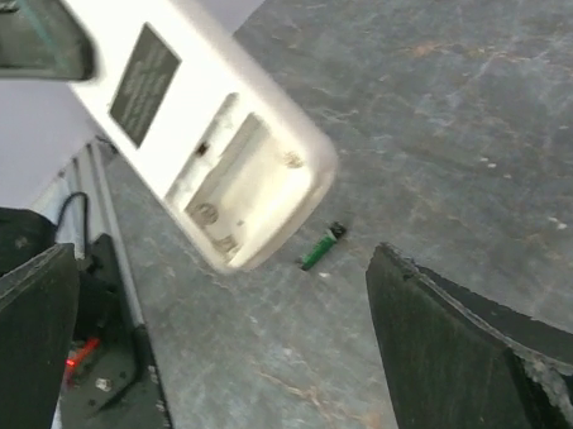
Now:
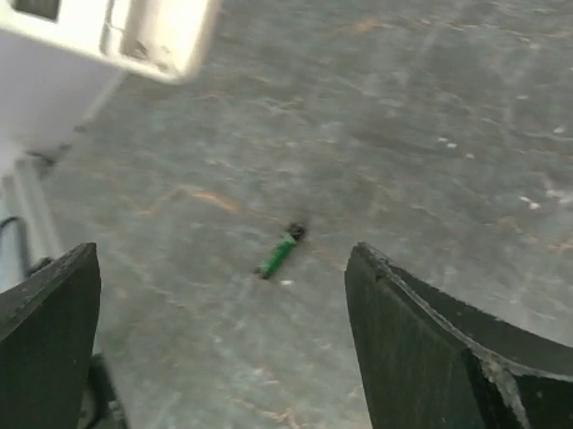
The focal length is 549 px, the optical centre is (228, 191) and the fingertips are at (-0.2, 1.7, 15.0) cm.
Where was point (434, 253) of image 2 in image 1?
[463, 261]
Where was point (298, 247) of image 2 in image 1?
[338, 244]
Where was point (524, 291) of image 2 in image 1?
[541, 302]
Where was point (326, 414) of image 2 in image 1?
[346, 394]
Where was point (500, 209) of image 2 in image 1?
[529, 226]
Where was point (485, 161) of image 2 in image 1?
[521, 182]
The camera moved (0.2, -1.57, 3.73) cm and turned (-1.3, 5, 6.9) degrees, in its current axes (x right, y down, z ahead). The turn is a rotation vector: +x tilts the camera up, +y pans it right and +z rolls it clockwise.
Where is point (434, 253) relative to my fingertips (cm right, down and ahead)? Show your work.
In image 1: (463, 261)
Lens distortion: small
With the camera's turn undone = (463, 261) rotated by (1.3, -5, -6.9) degrees = (414, 221)
Disparity in y = 221 − 253 = -32 px
Pixels from centre = 221 − 191 = 30 px
Depth = (focal length × move down − pixels from centre × move ahead) / disparity = (549 × (-1.57) − 30 × 3.73) / (-32) = (-861.93 − 111.9) / (-32) = -973.83 / (-32) = 30.4 cm
Right of the camera = (x − centre x) × depth / focal length = (434 − 228) × 30.4 / 549 = 11.4 cm
Down from the camera = (y − centre y) × depth / focal length = (253 − 191) × 30.4 / 549 = 3.4 cm
From the fingertips = (right, down, depth) − fingertips = (11.4, 3.4, 30.4) − (-0.2, 1.7, 15.0) = (11.6, 1.7, 15.4) cm
Between the fingers? no
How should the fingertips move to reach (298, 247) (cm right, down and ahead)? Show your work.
In image 1: (338, 244)
Lens distortion: small
With the camera's turn undone = (338, 244) rotated by (1.3, -5, -6.9) degrees = (294, 220)
Disparity in y = 220 − 247 = -27 px
Pixels from centre = 220 − 191 = 29 px
Depth = (focal length × move down − pixels from centre × move ahead) / disparity = (549 × (-1.57) − 29 × 3.73) / (-27) = (-861.93 − 108.17) / (-27) = -970.1 / (-27) = 35.9 cm
Right of the camera = (x − centre x) × depth / focal length = (298 − 228) × 35.9 / 549 = 4.6 cm
Down from the camera = (y − centre y) × depth / focal length = (247 − 191) × 35.9 / 549 = 3.7 cm
From the fingertips = (right, down, depth) − fingertips = (4.6, 3.7, 35.9) − (-0.2, 1.7, 15.0) = (4.8, 2.0, 20.9) cm
Between the fingers? no
